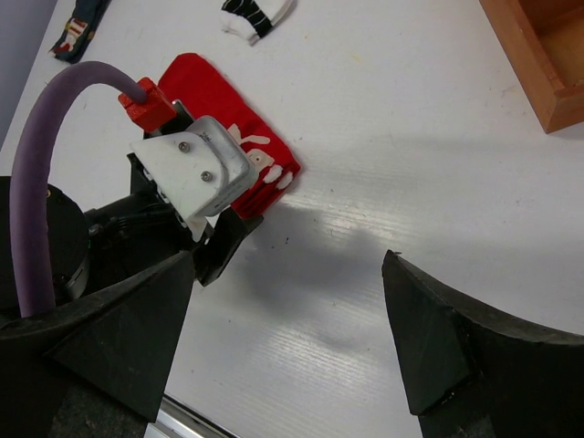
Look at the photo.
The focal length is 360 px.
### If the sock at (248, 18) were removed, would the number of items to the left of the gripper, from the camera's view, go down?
Yes.

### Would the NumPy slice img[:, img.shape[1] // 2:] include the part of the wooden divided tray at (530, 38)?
Yes.

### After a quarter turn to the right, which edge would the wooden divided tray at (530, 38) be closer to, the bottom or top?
Bottom.

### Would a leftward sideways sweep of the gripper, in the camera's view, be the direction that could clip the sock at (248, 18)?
Yes.

